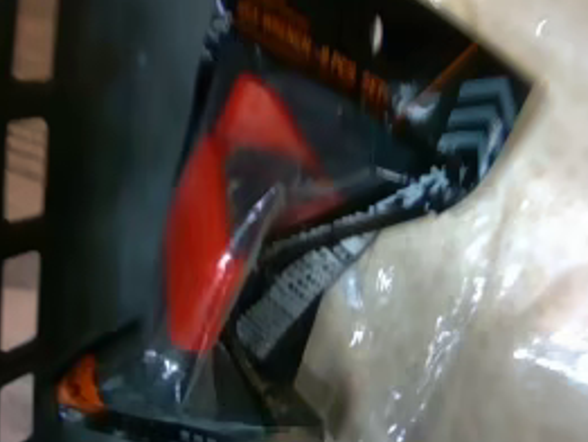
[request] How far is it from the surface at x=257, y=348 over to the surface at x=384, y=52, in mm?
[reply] 79 mm.
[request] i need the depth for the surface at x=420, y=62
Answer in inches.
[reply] 6.0 in.
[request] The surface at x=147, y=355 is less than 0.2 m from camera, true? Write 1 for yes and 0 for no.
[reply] 1
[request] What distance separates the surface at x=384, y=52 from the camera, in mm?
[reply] 156 mm.
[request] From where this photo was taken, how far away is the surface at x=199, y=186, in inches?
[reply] 6.6 in.
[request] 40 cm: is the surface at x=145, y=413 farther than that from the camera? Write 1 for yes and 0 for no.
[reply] 0
